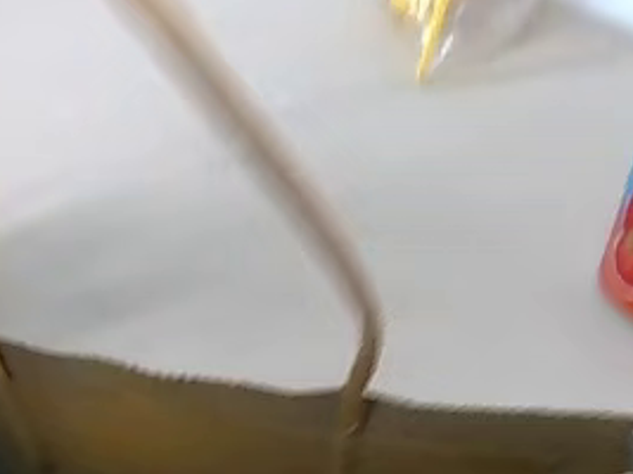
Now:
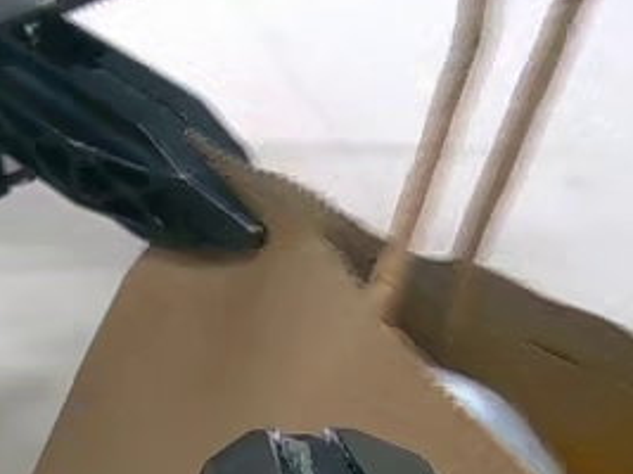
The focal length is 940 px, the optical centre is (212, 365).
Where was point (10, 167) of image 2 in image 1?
moved
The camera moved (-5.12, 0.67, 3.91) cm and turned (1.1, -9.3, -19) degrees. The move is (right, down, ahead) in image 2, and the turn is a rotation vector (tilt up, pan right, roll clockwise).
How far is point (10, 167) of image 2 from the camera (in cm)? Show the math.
Match in image 1: it moved, so can't triangulate
Depth ≈ 21.1 cm
